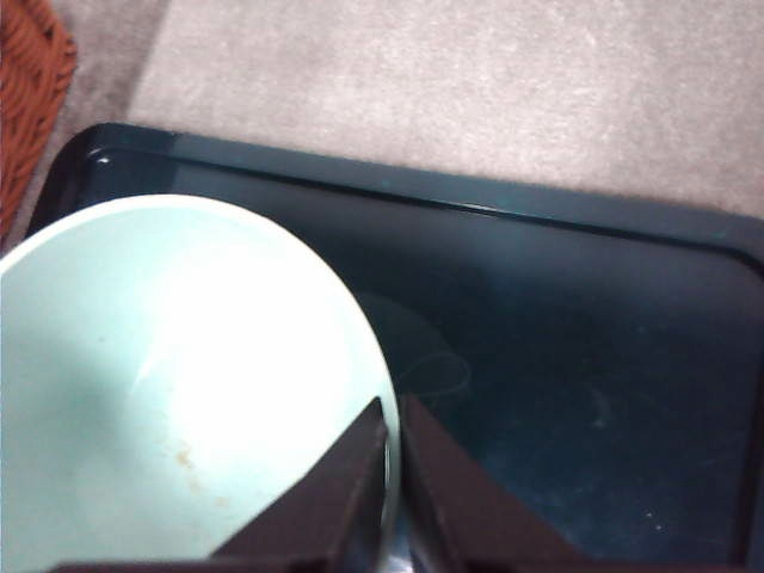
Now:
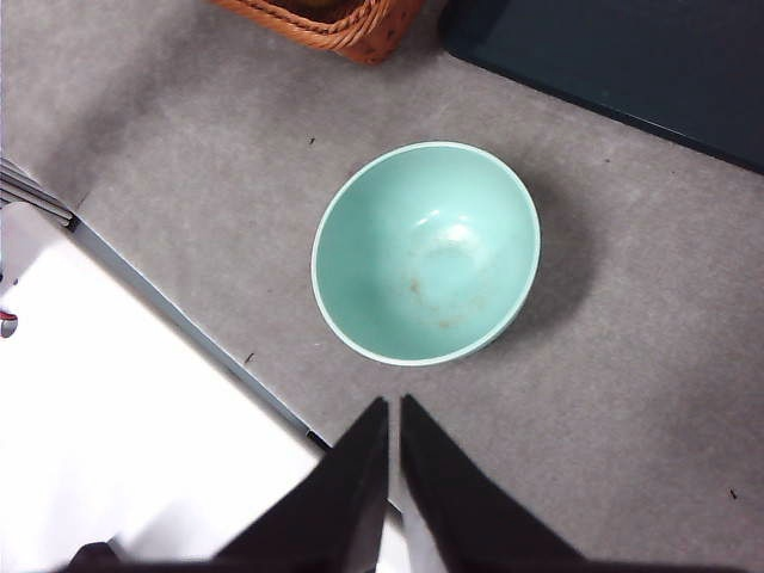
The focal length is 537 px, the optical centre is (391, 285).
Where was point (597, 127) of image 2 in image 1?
out of view
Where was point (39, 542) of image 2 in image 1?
out of view
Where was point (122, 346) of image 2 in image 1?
out of view
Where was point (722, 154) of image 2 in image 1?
out of view
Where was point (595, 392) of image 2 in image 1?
out of view
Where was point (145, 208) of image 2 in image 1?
out of view
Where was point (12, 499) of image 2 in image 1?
out of view
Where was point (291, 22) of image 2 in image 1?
out of view
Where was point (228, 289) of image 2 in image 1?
out of view
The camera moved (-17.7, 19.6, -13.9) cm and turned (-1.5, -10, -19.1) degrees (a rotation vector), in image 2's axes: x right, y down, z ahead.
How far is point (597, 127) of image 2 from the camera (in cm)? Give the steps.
In image 1: out of view, so can't triangulate
Depth by eye ≈ 31.7 cm
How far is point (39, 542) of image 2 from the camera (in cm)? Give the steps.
In image 1: out of view, so can't triangulate
Depth by eye ≈ 36.7 cm
